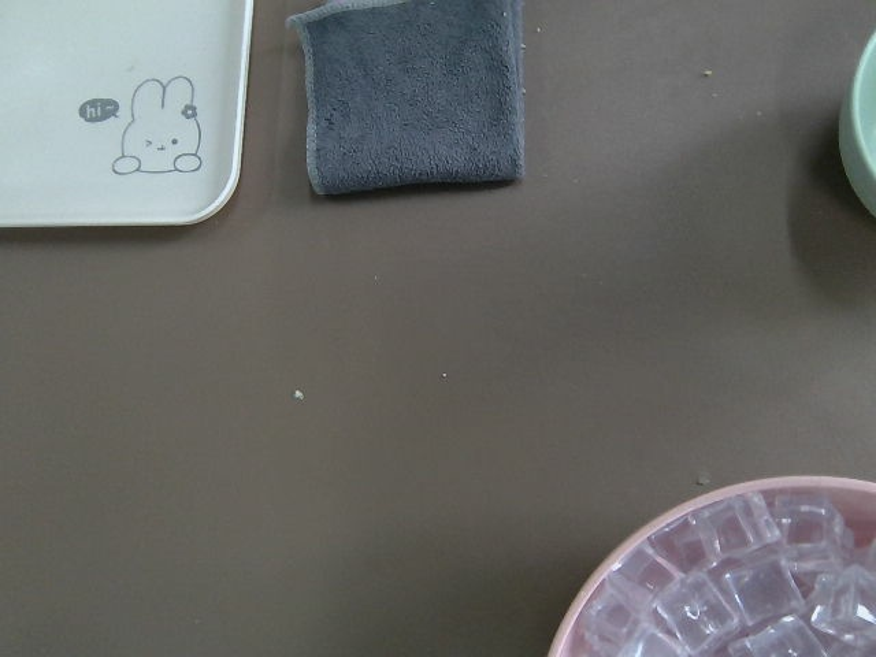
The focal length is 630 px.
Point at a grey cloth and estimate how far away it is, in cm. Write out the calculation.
Location: (415, 81)
Endpoints: (308, 97), (522, 93)
Apparent span = sqrt((522 - 308)**2 + (97 - 93)**2) = 214 px
True span ~ 12.5 cm
Distance = focal length * true span / apparent span = 630 * 12.5 / 214 = 36.8 cm
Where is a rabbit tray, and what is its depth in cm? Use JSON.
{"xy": [126, 95], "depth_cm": 40.3}
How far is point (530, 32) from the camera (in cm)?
36.7
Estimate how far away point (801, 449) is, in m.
0.31
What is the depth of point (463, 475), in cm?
33.8
